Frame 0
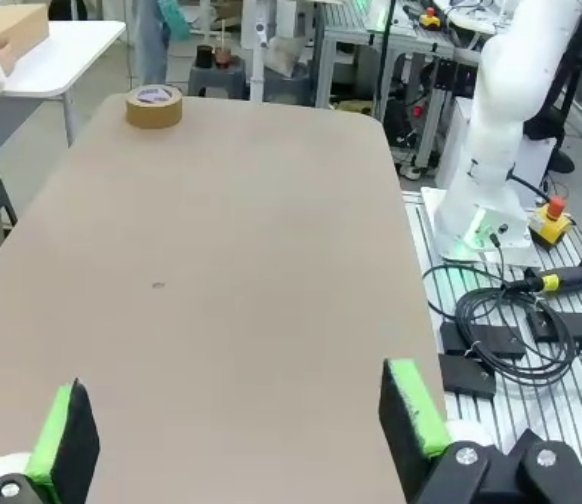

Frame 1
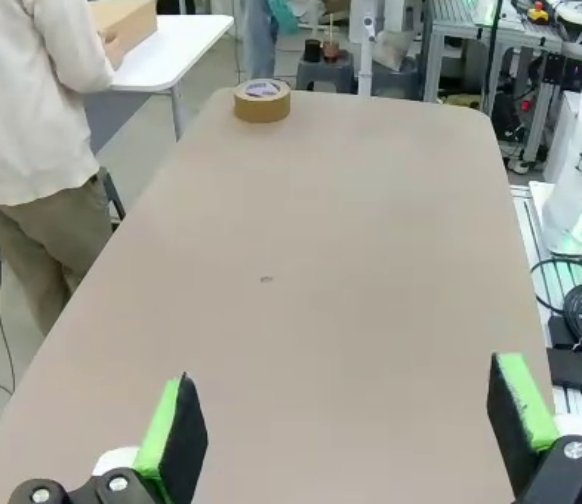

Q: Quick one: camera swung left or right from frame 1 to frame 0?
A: right
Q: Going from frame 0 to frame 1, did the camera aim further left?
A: yes
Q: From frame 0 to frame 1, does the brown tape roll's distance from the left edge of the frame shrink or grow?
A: grow
